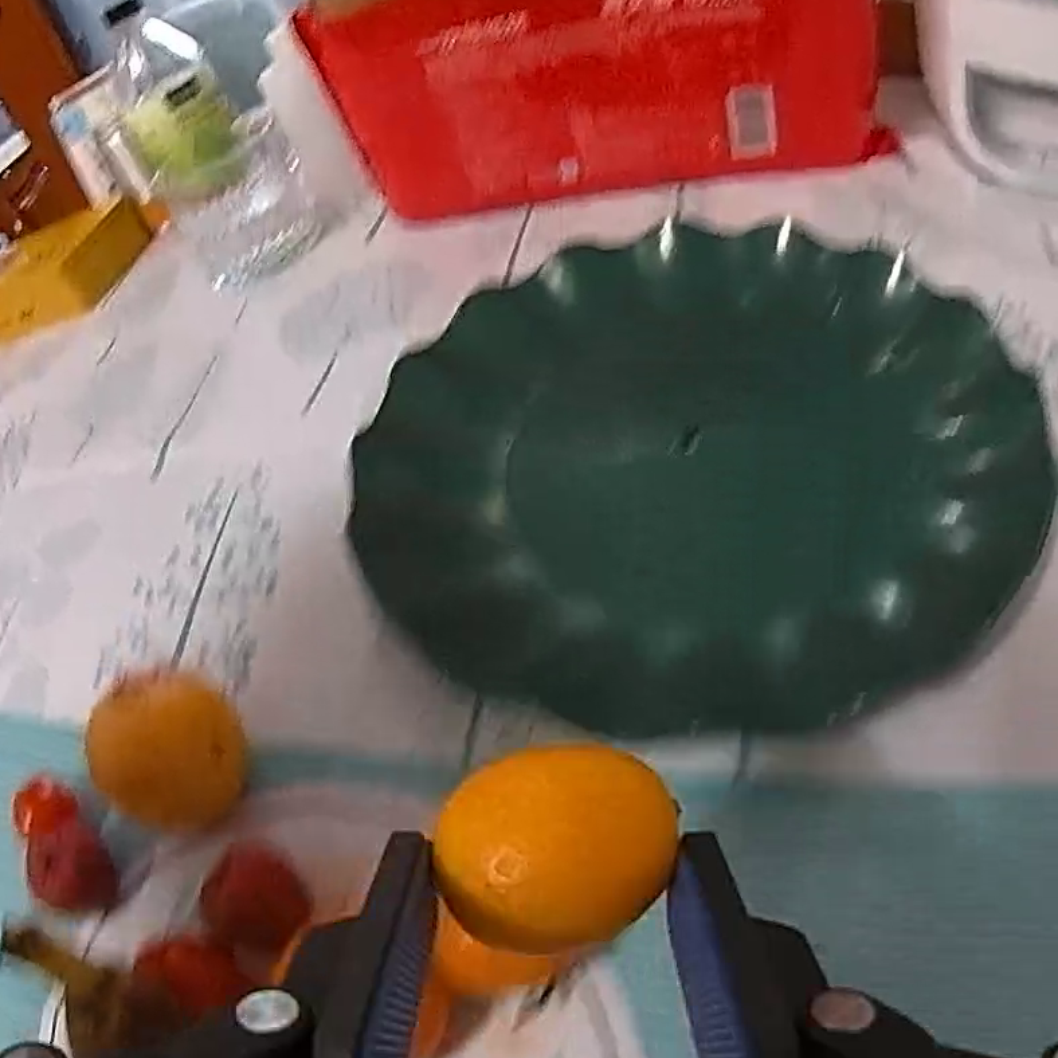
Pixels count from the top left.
Give your best guess for how wide the large yellow orange at [559, 841] is. Report lengths in centimetres.
Best guess: 3 cm.
Depth estimate for the green dish, please. Report lengths in centimetres.
Roughly 27 cm.
Say how far the green dish at [678, 484] is from the large yellow orange at [559, 841]. Report lengths in centimetres.
My estimate is 19 cm.
